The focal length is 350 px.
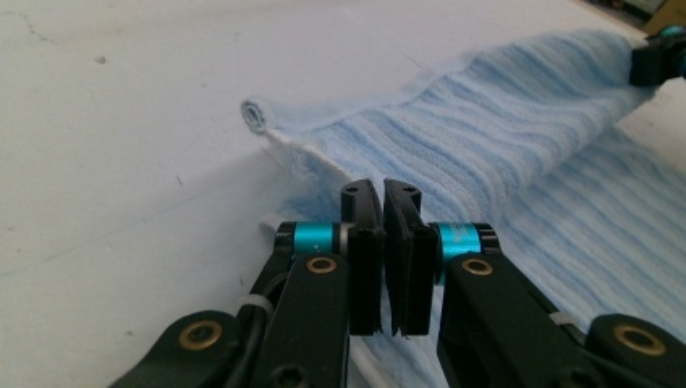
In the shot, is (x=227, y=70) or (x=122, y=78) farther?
(x=227, y=70)

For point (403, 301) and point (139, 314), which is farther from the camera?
point (139, 314)

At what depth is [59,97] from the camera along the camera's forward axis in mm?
175

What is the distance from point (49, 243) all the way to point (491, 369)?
15.2cm

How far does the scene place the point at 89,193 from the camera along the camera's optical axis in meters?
0.145

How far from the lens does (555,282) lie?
0.163 metres

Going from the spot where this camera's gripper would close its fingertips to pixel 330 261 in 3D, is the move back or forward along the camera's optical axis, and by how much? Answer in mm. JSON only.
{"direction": "back", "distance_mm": 41}

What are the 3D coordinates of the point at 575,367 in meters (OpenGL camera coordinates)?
(0.032, -0.024, -0.049)

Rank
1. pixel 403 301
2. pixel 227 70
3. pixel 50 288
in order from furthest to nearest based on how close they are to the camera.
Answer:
pixel 227 70 > pixel 50 288 > pixel 403 301

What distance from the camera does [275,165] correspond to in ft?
0.573

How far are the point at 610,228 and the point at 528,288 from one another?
6.61 inches

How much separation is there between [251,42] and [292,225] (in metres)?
0.195

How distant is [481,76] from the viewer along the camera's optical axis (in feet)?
0.785

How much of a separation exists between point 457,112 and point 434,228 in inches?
6.15

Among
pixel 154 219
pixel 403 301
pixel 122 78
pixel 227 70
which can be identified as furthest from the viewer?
pixel 227 70

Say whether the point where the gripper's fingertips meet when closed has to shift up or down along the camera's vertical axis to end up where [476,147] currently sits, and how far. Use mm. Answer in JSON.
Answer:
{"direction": "up", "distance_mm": 33}

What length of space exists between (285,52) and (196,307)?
0.180 meters

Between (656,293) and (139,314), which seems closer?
(139,314)

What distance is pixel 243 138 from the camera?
0.182m

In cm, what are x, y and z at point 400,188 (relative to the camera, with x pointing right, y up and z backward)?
(1.6, 0.2, -9.9)

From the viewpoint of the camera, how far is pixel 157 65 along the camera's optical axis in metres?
0.205

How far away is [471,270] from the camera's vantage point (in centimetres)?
7.1

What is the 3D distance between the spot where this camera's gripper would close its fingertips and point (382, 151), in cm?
6.9

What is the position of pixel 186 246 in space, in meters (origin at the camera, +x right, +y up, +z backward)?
(-0.062, -0.021, -0.139)

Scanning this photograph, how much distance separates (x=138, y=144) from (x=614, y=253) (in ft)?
0.804

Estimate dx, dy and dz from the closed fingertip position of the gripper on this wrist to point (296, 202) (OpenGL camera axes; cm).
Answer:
(-3.1, 0.3, -4.8)

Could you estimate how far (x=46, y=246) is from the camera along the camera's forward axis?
0.421 feet
